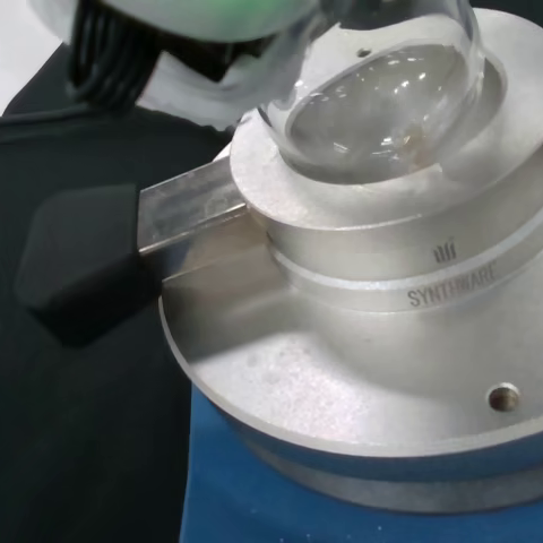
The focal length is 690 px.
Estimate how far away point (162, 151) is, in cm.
41.5
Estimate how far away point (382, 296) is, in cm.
15.1
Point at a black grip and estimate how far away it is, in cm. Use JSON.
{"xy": [87, 263], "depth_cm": 16.6}
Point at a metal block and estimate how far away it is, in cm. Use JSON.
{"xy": [414, 260], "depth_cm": 14.3}
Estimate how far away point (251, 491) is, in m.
0.178
